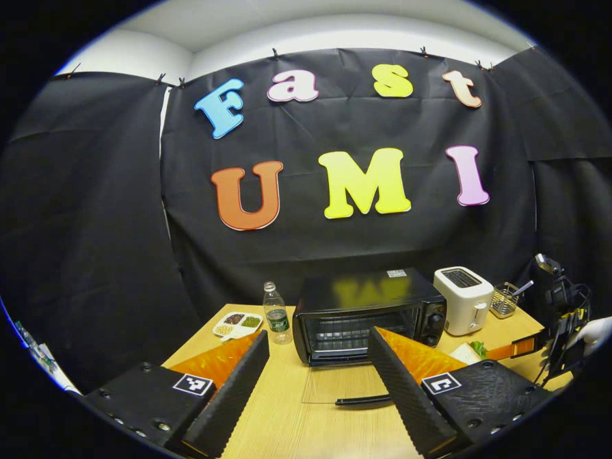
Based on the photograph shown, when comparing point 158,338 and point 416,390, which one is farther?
point 158,338

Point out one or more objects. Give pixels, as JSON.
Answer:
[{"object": "electric oven", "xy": [368, 316]}]

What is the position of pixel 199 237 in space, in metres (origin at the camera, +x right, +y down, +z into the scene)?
(-0.451, 0.035, 0.842)

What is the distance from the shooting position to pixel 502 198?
0.65 m

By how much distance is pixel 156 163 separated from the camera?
0.74 meters

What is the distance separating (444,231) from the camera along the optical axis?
724 millimetres

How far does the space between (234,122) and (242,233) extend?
539 mm

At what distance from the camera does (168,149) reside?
79.0cm

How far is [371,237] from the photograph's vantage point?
78.6 cm

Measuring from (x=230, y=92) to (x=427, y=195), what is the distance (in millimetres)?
996

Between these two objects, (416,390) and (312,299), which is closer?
(416,390)

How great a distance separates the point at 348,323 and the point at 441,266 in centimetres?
49.4

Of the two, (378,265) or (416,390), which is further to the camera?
(378,265)

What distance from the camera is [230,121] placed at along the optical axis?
789 mm

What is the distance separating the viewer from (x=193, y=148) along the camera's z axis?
2.642 feet

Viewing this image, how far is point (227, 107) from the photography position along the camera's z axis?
77.8 cm

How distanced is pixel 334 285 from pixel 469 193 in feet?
2.29

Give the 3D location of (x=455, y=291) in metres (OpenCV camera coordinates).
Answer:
(0.359, 0.168, 0.416)
